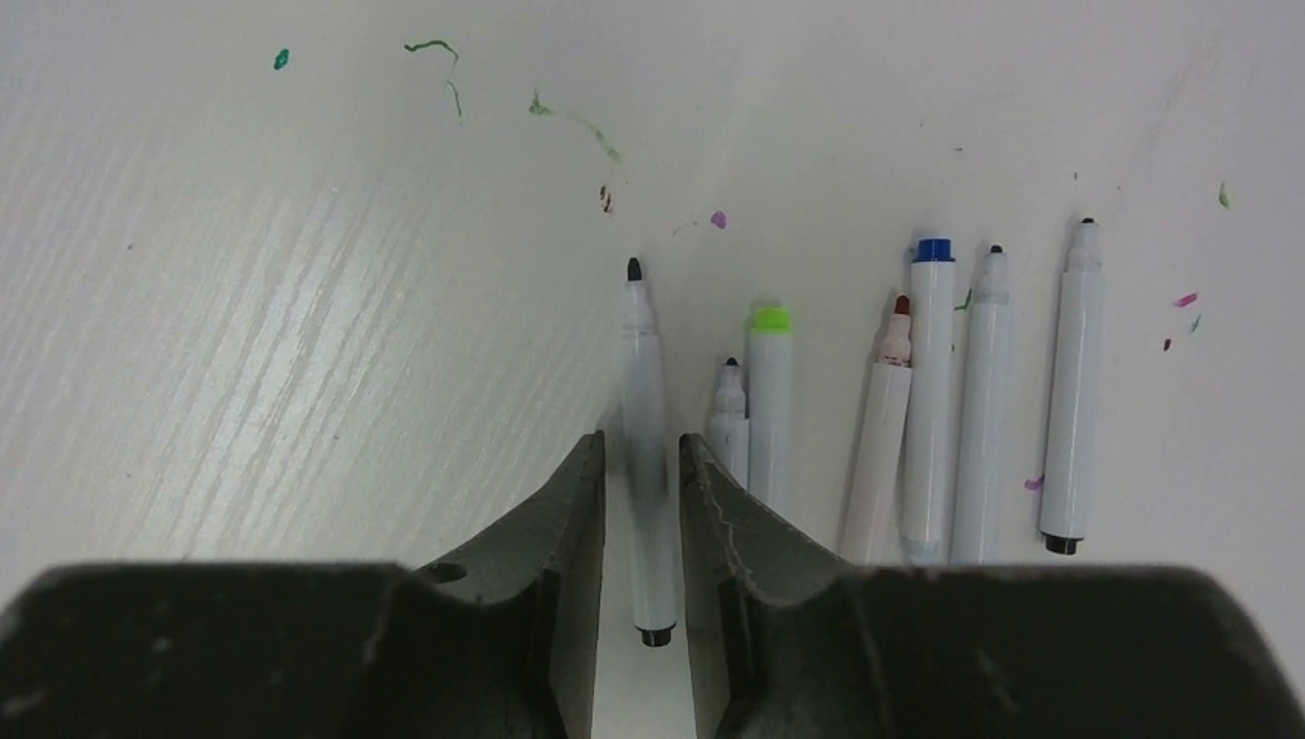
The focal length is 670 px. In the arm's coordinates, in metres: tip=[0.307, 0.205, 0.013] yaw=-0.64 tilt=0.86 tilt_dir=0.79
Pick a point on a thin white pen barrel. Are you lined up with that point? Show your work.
Thin white pen barrel: pixel (867, 545)
Going straight down, the gripper lands at: (640, 445)
Offset right in the picture ≈ 0.054 m
Offset up in the picture ≈ -0.024 m
Picture right, in the arm's axes = (cos(yaw), sin(yaw)) = (cos(-0.64), sin(-0.64)) = (0.802, -0.597)
Picture up, in the arm's axes = (-sin(yaw), cos(yaw)) = (0.597, 0.802)
Move = offset right × picture right + offset up × picture up = 0.054 × (0.802, -0.597) + (-0.024) × (0.597, 0.802) = (0.029, -0.051) m
Goal = tip + move = (0.307, 0.205) + (0.029, -0.051) = (0.336, 0.154) m
Distance to move = √(0.029² + (-0.051)²) = 0.059 m
Lined up (within 0.02 m)? 0.059 ≥ 0.02, so no
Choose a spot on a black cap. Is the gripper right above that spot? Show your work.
Black cap: pixel (1062, 545)
Going straight down, the gripper lands at: (640, 445)
Offset right in the picture ≈ 0.108 m
Offset up in the picture ≈ -0.027 m
Picture right, in the arm's axes = (cos(yaw), sin(yaw)) = (cos(-0.64), sin(-0.64)) = (0.802, -0.597)
Picture up, in the arm's axes = (-sin(yaw), cos(yaw)) = (0.597, 0.802)
Move = offset right × picture right + offset up × picture up = 0.108 × (0.802, -0.597) + (-0.027) × (0.597, 0.802) = (0.070, -0.086) m
Goal = tip + move = (0.307, 0.205) + (0.070, -0.086) = (0.377, 0.119) m
Distance to move = √(0.070² + (-0.086)²) = 0.111 m
Lined up (within 0.02 m)? 0.111 ≥ 0.02, so no
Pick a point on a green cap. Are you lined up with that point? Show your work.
Green cap: pixel (773, 316)
Going straight down, the gripper lands at: (640, 445)
Offset right in the picture ≈ 0.030 m
Offset up in the picture ≈ 0.030 m
Picture right, in the arm's axes = (cos(yaw), sin(yaw)) = (cos(-0.64), sin(-0.64)) = (0.802, -0.597)
Picture up, in the arm's axes = (-sin(yaw), cos(yaw)) = (0.597, 0.802)
Move = offset right × picture right + offset up × picture up = 0.030 × (0.802, -0.597) + 0.030 × (0.597, 0.802) = (0.042, 0.006) m
Goal = tip + move = (0.307, 0.205) + (0.042, 0.006) = (0.349, 0.211) m
Distance to move = √(0.042² + 0.006²) = 0.042 m
Lined up (within 0.02 m)? 0.042 ≥ 0.02, so no
